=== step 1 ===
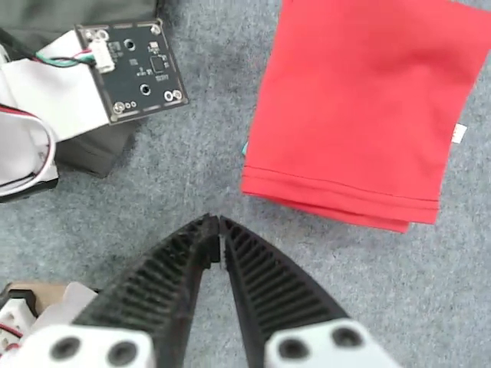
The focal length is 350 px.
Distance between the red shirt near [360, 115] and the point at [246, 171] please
9.2 cm.
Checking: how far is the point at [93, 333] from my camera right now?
7.6 cm.
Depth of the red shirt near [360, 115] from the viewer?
25.1 cm.
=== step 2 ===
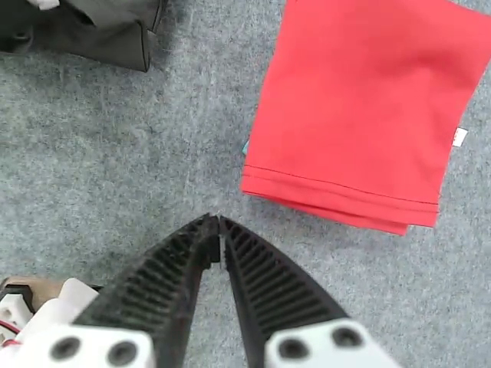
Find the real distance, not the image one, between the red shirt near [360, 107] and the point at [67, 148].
21.1 cm.
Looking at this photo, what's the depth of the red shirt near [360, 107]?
25.0 cm.
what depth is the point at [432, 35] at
23.6 cm.
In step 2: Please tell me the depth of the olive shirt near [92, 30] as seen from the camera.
22.7 cm.
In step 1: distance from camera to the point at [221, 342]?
30.1 cm.
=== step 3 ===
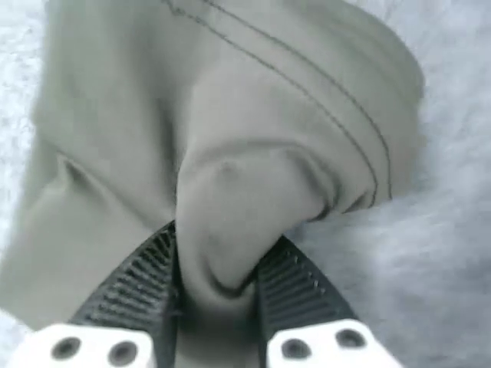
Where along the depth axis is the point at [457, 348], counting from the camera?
16.3 cm.
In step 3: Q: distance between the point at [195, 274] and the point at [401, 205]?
9.2 cm.
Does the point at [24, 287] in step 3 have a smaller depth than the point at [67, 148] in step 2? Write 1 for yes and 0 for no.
1
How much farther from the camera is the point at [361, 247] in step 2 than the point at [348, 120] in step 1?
9.4 cm.
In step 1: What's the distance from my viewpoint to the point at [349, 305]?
34.3 cm.
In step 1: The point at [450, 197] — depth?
38.1 cm.
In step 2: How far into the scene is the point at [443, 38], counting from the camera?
23.5 cm.
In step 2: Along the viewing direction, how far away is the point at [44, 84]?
24.1 cm.
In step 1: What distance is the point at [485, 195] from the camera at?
39.9 cm.
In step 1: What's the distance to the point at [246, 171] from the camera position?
24.1 cm.
